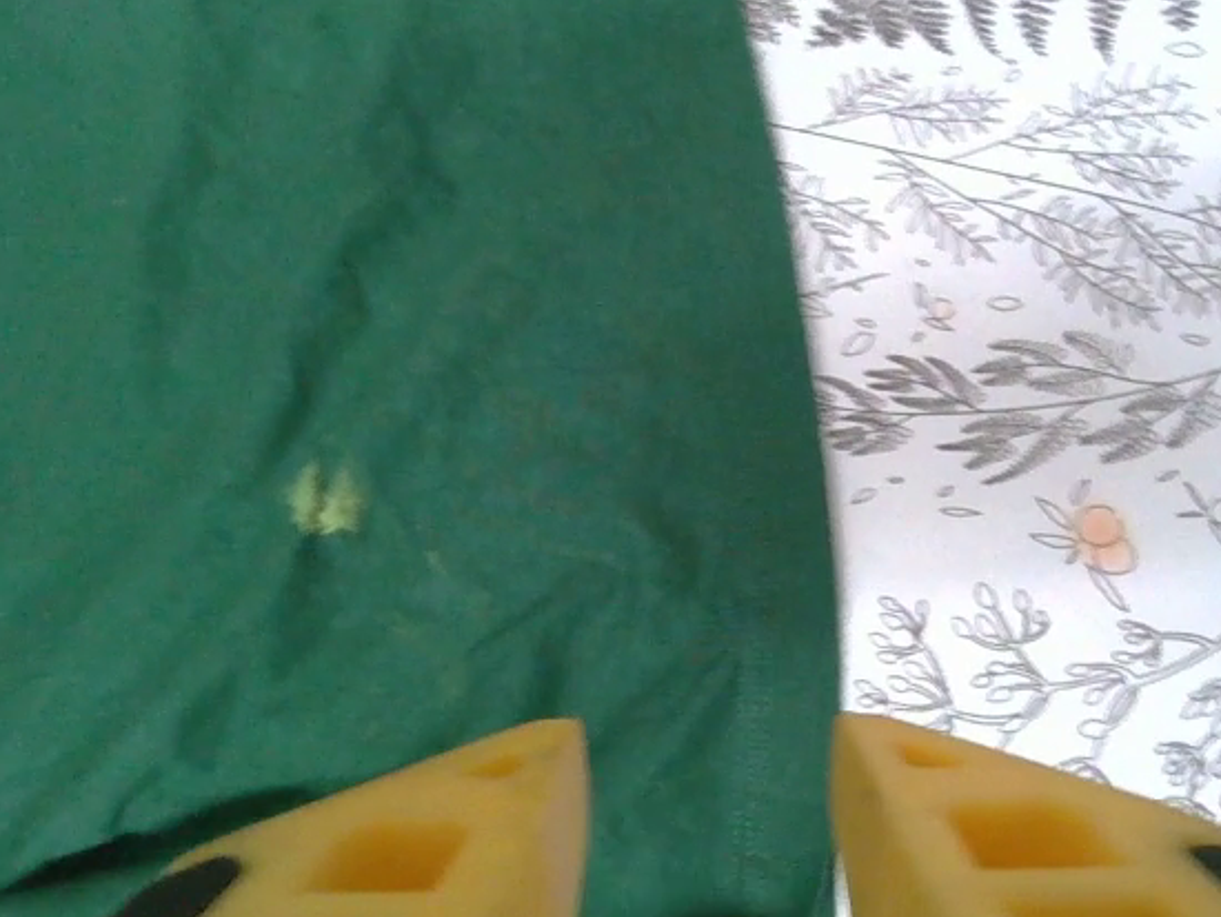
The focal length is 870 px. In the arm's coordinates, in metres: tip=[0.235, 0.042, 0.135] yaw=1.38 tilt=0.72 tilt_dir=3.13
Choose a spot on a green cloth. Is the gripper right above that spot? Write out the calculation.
Green cloth: pixel (385, 183)
Where the gripper would land: (780, 702)
Gap right in the image ≈ -0.113 m
Gap up in the image ≈ 0.150 m
Image right, in the arm's axes = (cos(yaw), sin(yaw)) = (cos(1.38), sin(1.38)) = (0.190, 0.982)
Image up, in the arm's axes = (-sin(yaw), cos(yaw)) = (-0.982, 0.190)
Move = gap right × image right + gap up × image up = -0.113 × (0.190, 0.982) + 0.150 × (-0.982, 0.190) = (-0.169, -0.082) m
New position = tip + move = (0.235, 0.042) + (-0.169, -0.082) = (0.066, -0.040) m
Distance to move = √((-0.169)² + (-0.082)²) = 0.188 m
Lined up (within 0.02 m)? 0.188 ≥ 0.02, so no
